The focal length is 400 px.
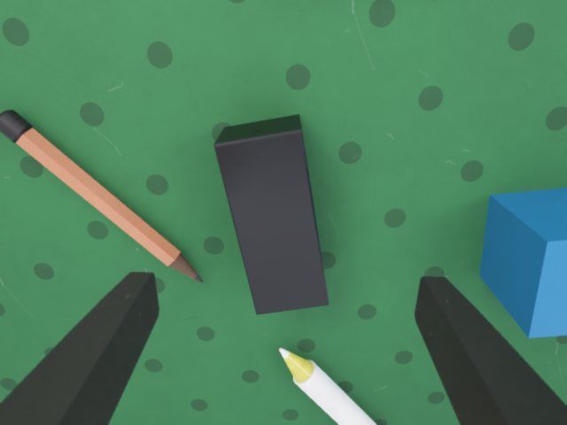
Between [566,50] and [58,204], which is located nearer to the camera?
[566,50]

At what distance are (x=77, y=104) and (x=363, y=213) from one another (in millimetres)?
112

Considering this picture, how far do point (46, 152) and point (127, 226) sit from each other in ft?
0.122

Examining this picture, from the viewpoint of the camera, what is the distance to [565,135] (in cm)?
14.4

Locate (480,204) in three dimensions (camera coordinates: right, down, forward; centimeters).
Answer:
(7.7, -0.3, 15.6)

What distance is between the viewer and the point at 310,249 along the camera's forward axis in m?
0.135

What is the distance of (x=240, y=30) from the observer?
0.427 ft

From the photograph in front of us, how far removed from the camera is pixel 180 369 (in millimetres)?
192

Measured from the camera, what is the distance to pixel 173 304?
17.6 centimetres

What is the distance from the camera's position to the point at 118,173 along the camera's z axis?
0.494 feet

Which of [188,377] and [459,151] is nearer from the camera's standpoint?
[459,151]

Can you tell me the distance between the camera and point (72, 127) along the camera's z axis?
14.4 cm

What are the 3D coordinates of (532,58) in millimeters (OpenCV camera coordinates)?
(83, -51, 133)

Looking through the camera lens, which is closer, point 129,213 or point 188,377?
point 129,213

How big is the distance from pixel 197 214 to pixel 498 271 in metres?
0.118

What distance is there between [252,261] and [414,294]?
7.9cm

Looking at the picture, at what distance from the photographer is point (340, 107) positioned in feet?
0.460
